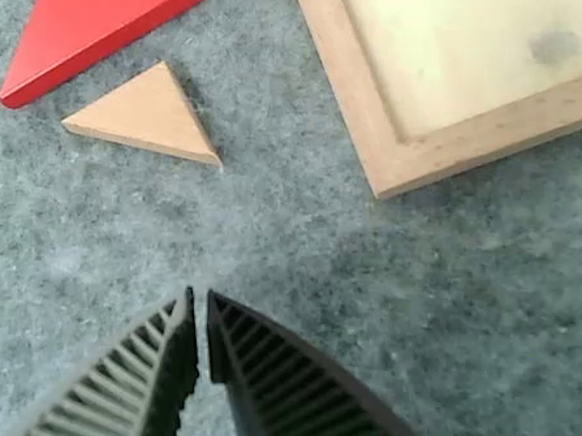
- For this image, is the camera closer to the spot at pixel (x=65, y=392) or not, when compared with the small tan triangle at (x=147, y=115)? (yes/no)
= yes
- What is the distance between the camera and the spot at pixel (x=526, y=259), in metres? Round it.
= 0.14
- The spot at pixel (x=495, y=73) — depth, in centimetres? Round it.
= 15
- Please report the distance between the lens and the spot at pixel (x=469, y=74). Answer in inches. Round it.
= 6
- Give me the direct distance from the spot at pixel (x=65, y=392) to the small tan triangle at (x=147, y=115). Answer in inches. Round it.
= 3
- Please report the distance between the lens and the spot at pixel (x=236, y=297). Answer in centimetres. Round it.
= 15
